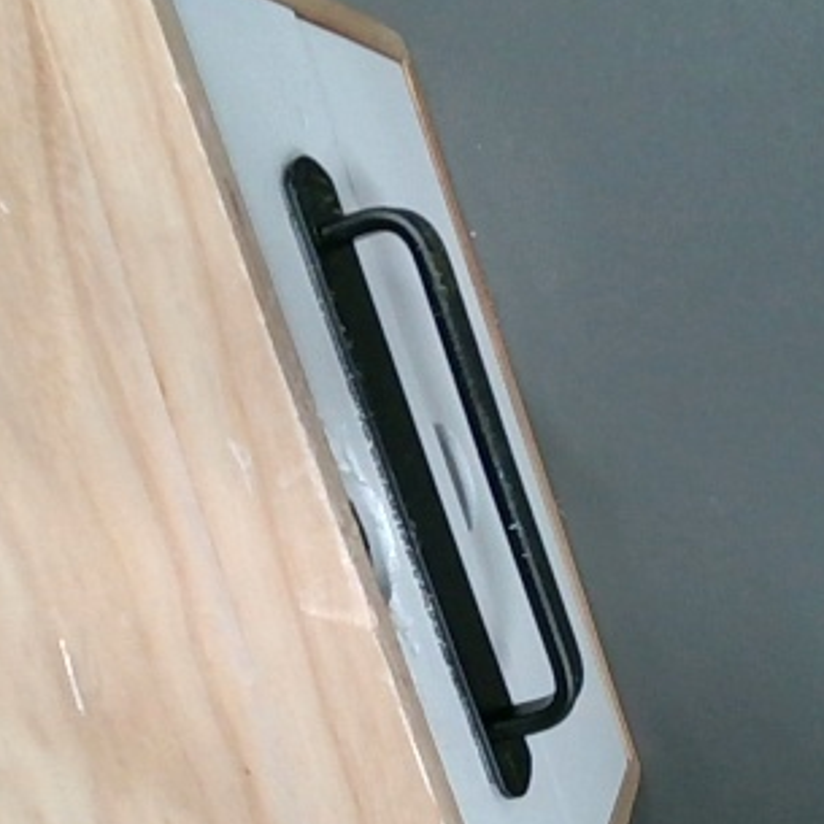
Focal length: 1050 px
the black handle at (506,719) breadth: 4 cm
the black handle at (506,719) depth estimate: 33 cm
